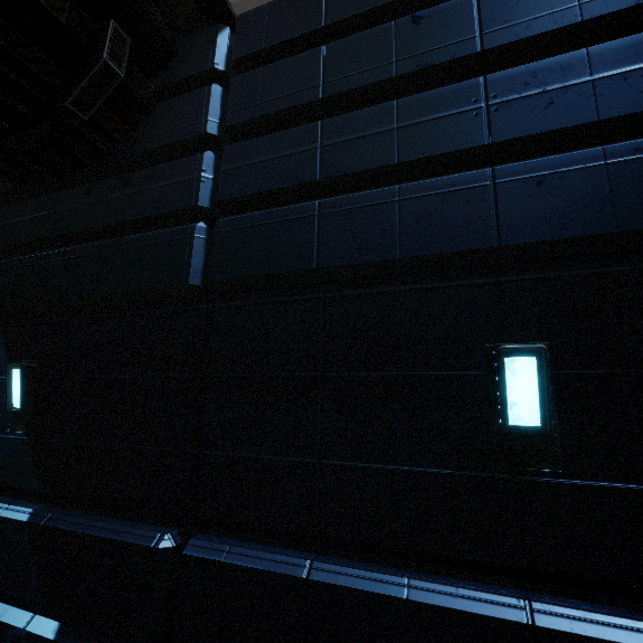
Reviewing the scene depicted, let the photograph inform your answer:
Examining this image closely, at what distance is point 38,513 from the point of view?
3858mm

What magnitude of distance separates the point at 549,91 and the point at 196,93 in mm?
3837

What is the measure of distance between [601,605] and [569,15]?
14.4 ft

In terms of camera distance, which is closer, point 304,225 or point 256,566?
point 256,566

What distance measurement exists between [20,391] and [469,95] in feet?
19.4

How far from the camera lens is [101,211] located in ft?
15.1

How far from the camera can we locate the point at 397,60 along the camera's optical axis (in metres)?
3.51

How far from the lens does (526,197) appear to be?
2.77m

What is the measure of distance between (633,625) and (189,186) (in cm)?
514

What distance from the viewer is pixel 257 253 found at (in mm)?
3560

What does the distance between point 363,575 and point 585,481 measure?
1.68m

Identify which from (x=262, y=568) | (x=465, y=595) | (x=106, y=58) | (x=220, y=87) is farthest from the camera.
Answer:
(x=220, y=87)

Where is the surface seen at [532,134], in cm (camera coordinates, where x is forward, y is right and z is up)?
(287, 168, 148)

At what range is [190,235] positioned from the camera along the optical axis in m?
3.94

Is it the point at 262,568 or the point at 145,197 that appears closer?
the point at 262,568

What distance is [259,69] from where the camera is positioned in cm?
417

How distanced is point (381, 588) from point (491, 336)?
6.65ft

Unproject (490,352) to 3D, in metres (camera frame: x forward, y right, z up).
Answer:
(2.78, 1.32, -0.25)

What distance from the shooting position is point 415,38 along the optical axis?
350 cm

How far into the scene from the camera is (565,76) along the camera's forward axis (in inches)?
114

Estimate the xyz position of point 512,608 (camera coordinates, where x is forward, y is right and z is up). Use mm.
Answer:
(2226, 1217, -1828)

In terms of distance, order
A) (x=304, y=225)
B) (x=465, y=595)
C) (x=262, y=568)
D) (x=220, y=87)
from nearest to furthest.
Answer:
1. (x=465, y=595)
2. (x=262, y=568)
3. (x=304, y=225)
4. (x=220, y=87)

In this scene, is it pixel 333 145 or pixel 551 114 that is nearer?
pixel 551 114
